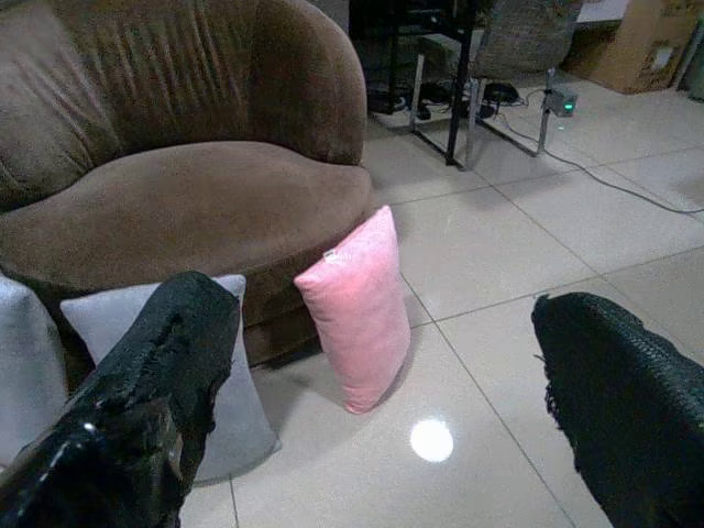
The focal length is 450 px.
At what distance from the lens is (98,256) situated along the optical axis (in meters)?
0.759

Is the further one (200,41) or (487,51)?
(487,51)

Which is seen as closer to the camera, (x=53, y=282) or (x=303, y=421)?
(x=53, y=282)

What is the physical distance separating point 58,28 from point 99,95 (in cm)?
14.5

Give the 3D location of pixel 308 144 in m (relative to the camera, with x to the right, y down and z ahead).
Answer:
(-0.098, -0.268, 1.053)

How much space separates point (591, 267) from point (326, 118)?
0.913m

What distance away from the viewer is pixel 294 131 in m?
1.071

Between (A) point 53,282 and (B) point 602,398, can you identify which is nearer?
(B) point 602,398

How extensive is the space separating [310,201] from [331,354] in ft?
0.998

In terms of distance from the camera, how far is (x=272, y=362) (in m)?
1.047

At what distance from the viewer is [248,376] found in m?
0.777

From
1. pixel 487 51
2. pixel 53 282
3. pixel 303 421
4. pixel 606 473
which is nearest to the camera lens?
pixel 606 473

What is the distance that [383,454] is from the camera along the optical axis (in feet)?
2.885

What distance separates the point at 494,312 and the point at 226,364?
117.1 centimetres

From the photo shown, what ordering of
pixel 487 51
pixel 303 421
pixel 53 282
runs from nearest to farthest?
pixel 53 282 < pixel 303 421 < pixel 487 51

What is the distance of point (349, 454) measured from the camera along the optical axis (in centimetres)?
87.9

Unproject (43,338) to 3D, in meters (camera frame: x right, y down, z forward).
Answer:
(-0.526, 0.137, 0.763)

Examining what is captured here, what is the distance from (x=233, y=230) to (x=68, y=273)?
0.921 feet

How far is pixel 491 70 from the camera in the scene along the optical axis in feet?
5.175

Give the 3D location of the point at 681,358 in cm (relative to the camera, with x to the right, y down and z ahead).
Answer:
(5.3, 1.6, 7.1)

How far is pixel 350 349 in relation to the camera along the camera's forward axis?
84.7 centimetres

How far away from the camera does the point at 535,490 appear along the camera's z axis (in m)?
0.832

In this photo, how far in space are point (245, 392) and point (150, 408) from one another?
0.754m
